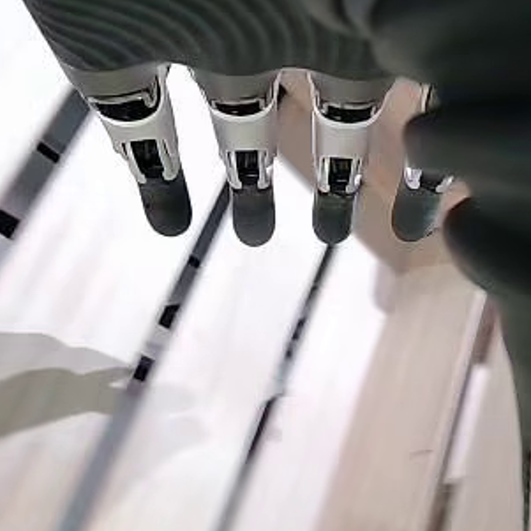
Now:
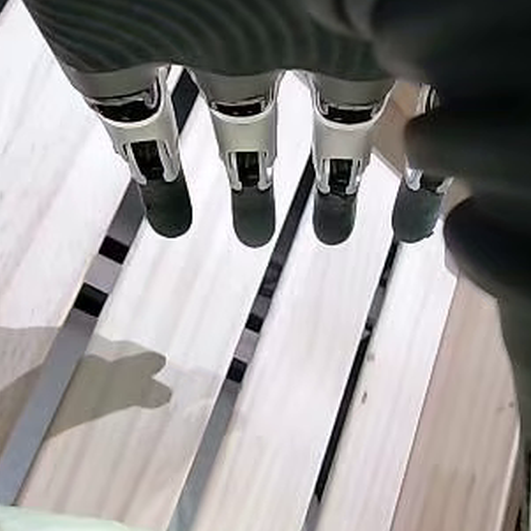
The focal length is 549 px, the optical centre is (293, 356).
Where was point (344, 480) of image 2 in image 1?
[249, 522]
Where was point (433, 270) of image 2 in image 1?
[359, 305]
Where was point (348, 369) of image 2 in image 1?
[259, 403]
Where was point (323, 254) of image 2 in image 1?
[238, 280]
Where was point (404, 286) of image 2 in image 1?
[327, 319]
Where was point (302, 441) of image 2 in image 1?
[201, 479]
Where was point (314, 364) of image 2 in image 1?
[220, 395]
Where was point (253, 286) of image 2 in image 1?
[153, 308]
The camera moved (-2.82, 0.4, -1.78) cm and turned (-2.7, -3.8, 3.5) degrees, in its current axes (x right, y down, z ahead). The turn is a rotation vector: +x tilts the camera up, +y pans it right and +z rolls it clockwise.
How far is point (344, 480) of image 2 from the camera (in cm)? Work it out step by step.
Same point in image 1: (249, 522)
Lens distortion: small
Corrected for the turn = (249, 522) rotated by (2.7, 3.8, -3.5) degrees = (295, 495)
Disparity in x = 295 - 344 = -49 px
Pixels from centre = 295 - 293 = 2 px
Depth = (focal length * move right - pixels from centre * move ahead) / disparity = (549 * (-2.82) - 2 * (-1.78)) / (-49) = (-1548.18 - (-3.56)) / (-49) = -1544.62 / (-49) = 31.5 cm
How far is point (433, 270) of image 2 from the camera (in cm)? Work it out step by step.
Same point in image 1: (359, 305)
Lens distortion: small
Corrected for the turn = (359, 305) rotated by (2.7, 3.8, -3.5) degrees = (393, 273)
Disparity in x = 393 - 433 = -40 px
Pixels from centre = 393 - 293 = 100 px
Depth = (focal length * move right - pixels from centre * move ahead) / disparity = (549 * (-2.82) - 100 * (-1.78)) / (-40) = (-1548.18 - (-178)) / (-40) = -1370.18 / (-40) = 34.3 cm
